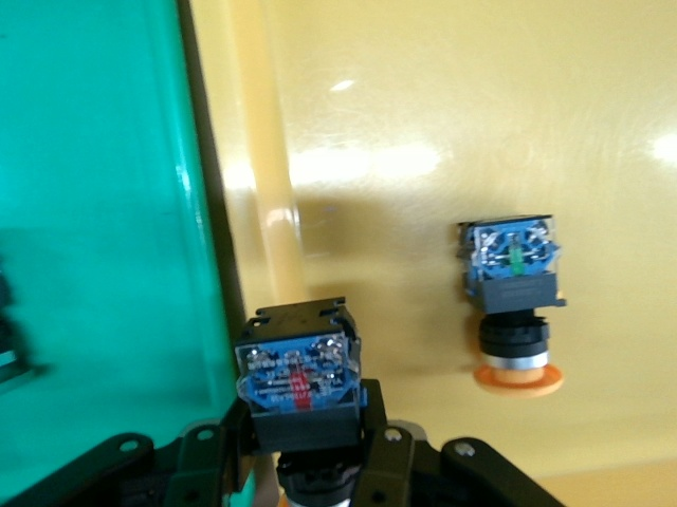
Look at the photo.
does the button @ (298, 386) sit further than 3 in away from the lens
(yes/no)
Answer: Yes.
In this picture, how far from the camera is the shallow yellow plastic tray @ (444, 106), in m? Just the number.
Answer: 0.189
